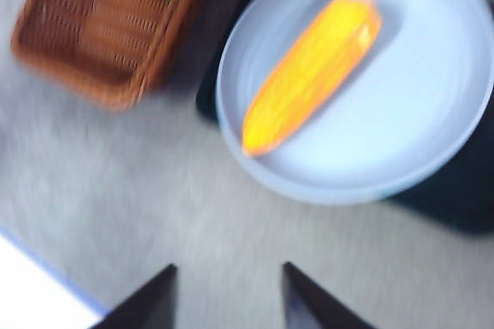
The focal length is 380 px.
Q: To pick up the corn, how wide is it across? No need to be exact.
A: 46 mm
Q: how far between the corn at (310, 69) and the plate at (426, 107)
No need to be exact.
A: 89 mm
Q: Give me the depth of the plate. No need to be exact.
A: 280 mm
